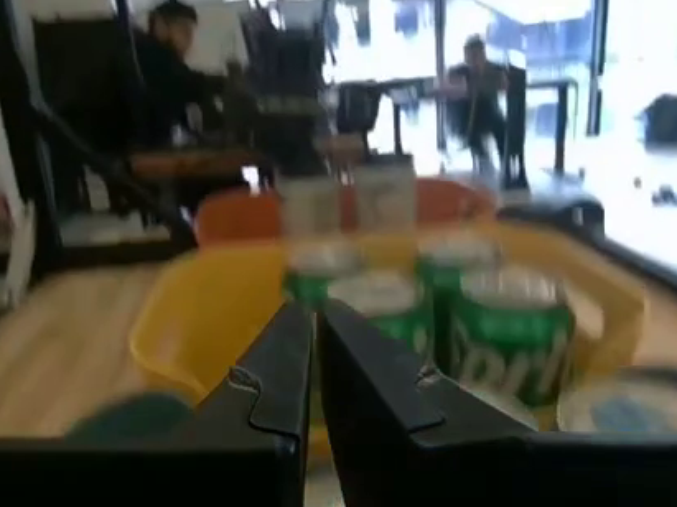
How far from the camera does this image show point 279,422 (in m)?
0.062

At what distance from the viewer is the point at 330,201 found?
1.557 feet

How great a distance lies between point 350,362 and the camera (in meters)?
0.081

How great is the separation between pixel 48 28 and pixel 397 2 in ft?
7.927

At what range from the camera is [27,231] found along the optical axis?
2.235 feet

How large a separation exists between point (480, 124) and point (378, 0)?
3.567 ft

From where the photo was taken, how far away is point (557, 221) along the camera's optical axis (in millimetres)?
770

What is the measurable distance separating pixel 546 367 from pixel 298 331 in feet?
0.791

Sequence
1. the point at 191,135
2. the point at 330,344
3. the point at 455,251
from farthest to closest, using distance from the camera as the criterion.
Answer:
the point at 191,135 > the point at 455,251 > the point at 330,344

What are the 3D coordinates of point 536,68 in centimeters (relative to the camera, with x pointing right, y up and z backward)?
(132.3, 125.7, -376.7)

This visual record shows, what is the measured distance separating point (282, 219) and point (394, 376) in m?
0.422

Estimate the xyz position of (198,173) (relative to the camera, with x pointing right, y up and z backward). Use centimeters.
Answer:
(-46.4, 26.4, -172.6)

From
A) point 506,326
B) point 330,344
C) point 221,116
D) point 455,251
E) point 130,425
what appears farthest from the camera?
point 221,116

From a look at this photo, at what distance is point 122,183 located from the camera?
2.336ft

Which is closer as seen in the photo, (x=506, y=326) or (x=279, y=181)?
(x=506, y=326)

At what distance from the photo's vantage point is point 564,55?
3.767 metres

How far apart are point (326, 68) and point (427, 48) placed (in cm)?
327.9

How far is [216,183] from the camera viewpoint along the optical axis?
1777 mm

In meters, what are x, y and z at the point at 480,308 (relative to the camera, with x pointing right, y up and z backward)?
(0.074, -0.029, -0.297)

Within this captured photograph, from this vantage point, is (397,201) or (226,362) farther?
(397,201)

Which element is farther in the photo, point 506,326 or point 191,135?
point 191,135

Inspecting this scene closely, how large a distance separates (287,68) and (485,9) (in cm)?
349.1

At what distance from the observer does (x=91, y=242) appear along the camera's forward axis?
0.778m
